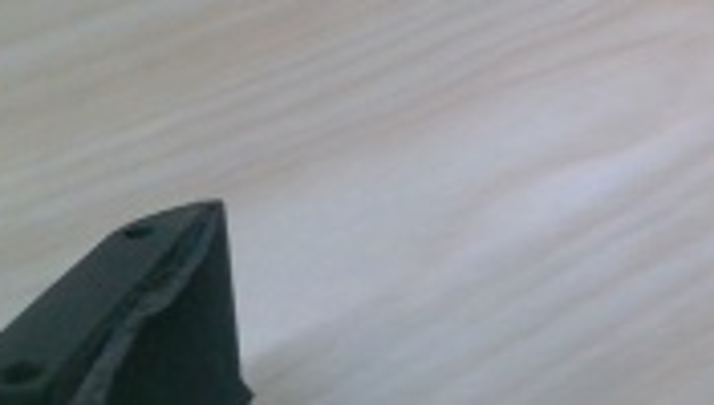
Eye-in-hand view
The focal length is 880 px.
Looking at this photo, what's the depth of the spot at column 557, row 172?
a. 10 centimeters
b. 7 centimeters
c. 5 centimeters
d. 14 centimeters
d. 14 centimeters
From this vantage point, how far off is the spot at column 273, row 143?
a. 14 centimeters
b. 24 centimeters
c. 39 centimeters
a. 14 centimeters
Which sits further from the lens, the spot at column 407, row 326 or the spot at column 83, row 398?
a. the spot at column 83, row 398
b. the spot at column 407, row 326
b. the spot at column 407, row 326
What depth does the camera see the spot at column 338, row 123 at?
a. 30 centimeters
b. 14 centimeters
b. 14 centimeters
